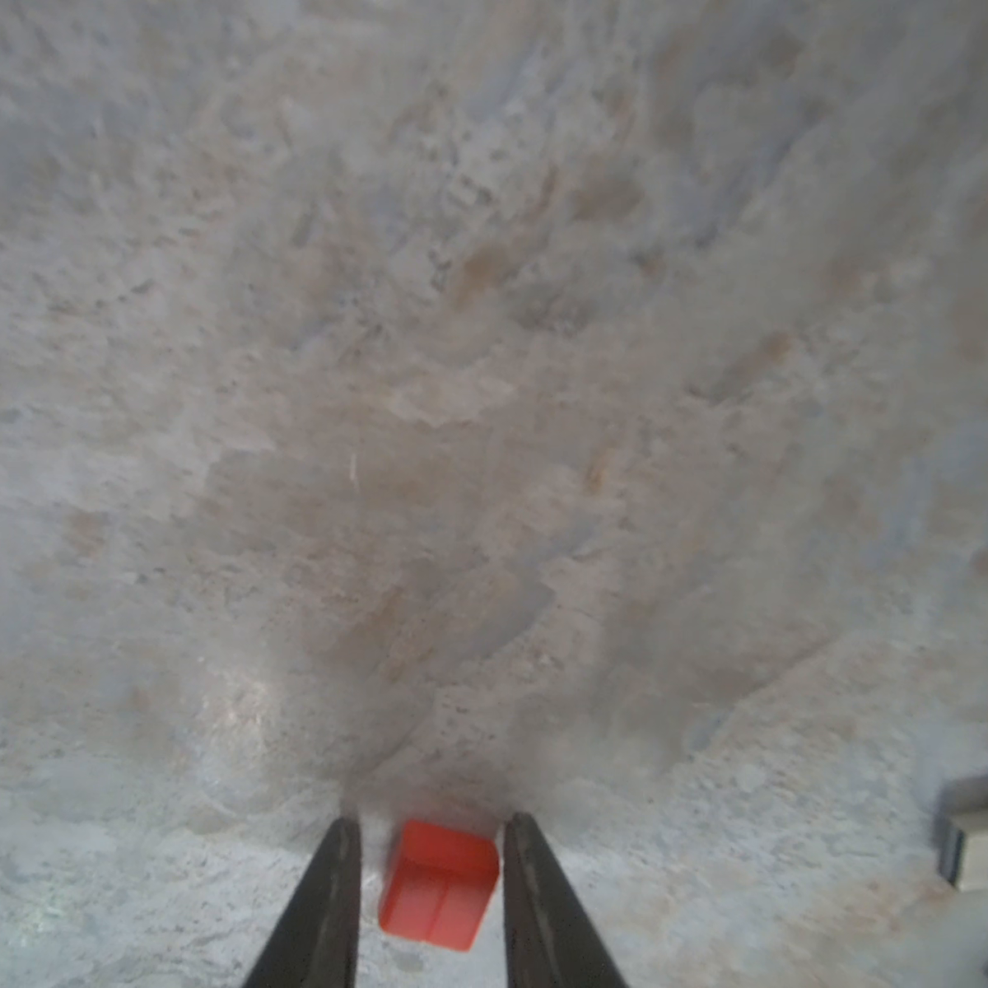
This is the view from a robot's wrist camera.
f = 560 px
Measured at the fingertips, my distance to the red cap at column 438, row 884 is 0.7 cm.
